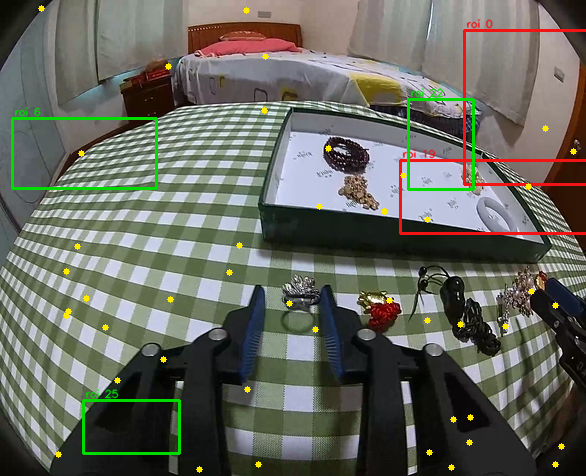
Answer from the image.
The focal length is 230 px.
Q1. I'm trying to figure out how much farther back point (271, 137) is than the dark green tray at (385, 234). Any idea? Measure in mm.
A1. Approx. 138 mm

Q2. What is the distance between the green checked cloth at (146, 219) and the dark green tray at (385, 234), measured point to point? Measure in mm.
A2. Approx. 190 mm

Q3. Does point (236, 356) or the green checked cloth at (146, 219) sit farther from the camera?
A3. The green checked cloth at (146, 219)

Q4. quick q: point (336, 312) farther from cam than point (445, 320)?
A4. No

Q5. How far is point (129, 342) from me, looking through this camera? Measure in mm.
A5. Approx. 98 mm

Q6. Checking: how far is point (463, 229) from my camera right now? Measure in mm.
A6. Approx. 126 mm

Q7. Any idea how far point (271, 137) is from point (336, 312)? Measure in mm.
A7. Approx. 250 mm

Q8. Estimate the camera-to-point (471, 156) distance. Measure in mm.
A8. Approx. 269 mm

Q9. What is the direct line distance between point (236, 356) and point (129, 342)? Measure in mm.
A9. Approx. 87 mm

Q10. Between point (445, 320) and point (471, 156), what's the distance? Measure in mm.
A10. Approx. 308 mm

